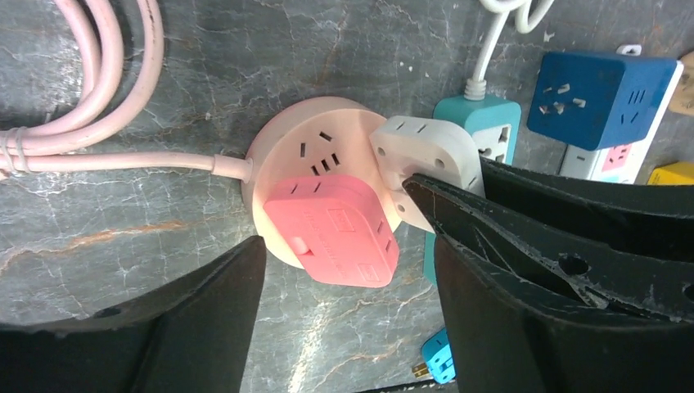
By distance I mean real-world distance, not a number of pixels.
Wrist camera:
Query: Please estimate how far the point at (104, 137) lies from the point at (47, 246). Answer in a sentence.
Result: They're about 71mm apart.
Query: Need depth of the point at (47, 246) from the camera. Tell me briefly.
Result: Somewhere near 172mm.
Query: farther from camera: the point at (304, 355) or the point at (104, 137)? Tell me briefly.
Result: the point at (304, 355)
